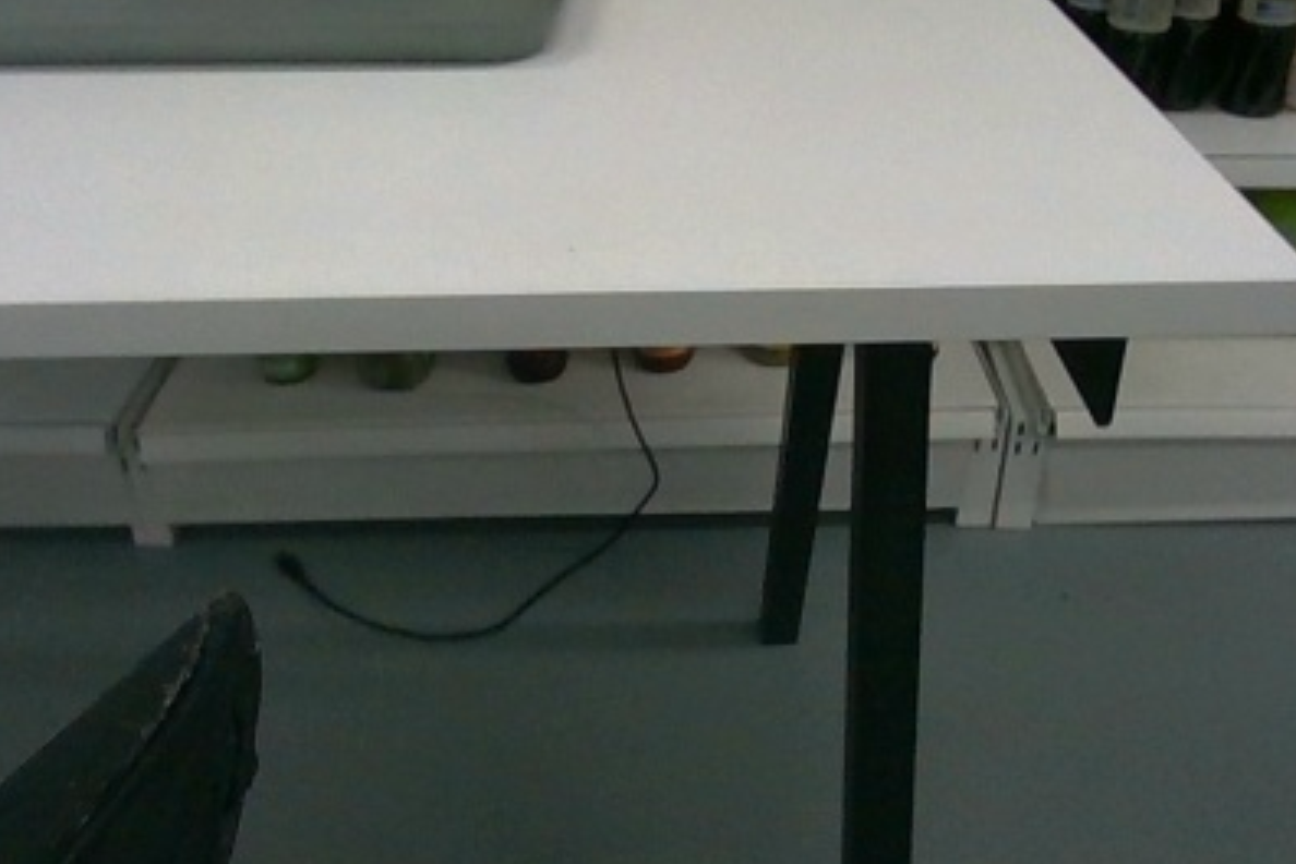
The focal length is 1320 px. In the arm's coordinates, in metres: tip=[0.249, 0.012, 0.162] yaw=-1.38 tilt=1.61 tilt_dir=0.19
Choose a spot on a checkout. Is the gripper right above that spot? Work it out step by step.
Checkout: at (741, 139)
Where the gripper would land: below the image
Error right in the image ~ 0.012 m
Error up in the image ~ 0.416 m
Image right, in the arm's axes = (cos(yaw), sin(yaw)) = (cos(-1.38), sin(-1.38)) = (0.190, -0.982)
Image up, in the arm's axes = (-sin(yaw), cos(yaw)) = (0.982, 0.190)
Move = error right * image right + error up * image up = 0.012 * (0.190, -0.982) + 0.416 * (0.982, 0.190) = (0.411, 0.067) m
Target = tip + move = (0.249, 0.012) + (0.411, 0.067) = (0.660, 0.079) m
Distance to move = sqrt(0.411**2 + 0.067**2) = 0.416 m
Lined up (within 0.02 m)? 0.416 >= 0.02, so no
